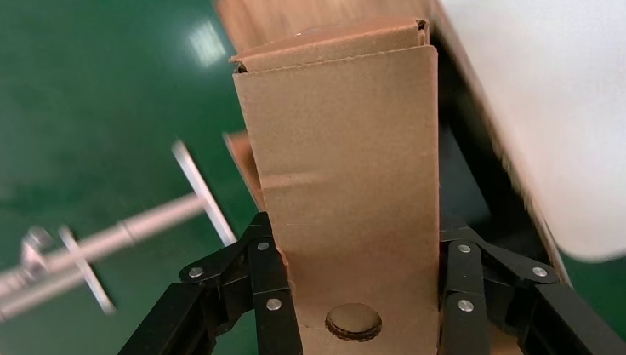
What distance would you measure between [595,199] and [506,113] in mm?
178

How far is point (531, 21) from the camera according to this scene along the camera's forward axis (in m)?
0.469

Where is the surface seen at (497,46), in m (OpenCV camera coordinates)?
(0.245, -0.174, 0.490)

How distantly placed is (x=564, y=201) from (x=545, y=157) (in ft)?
0.242

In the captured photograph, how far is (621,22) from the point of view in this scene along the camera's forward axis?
0.438 metres

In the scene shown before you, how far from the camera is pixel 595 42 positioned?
17.80 inches

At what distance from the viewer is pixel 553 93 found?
0.485m

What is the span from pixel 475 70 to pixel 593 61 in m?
0.139

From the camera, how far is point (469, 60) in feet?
1.660

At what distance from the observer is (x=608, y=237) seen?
518 mm

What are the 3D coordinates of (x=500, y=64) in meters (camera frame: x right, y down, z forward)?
(0.253, -0.153, 0.495)

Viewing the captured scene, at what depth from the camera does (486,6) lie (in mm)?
479

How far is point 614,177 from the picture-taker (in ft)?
1.613

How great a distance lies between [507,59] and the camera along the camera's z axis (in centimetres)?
49.1

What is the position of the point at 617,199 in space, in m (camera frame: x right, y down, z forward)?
(0.426, 0.031, 0.499)
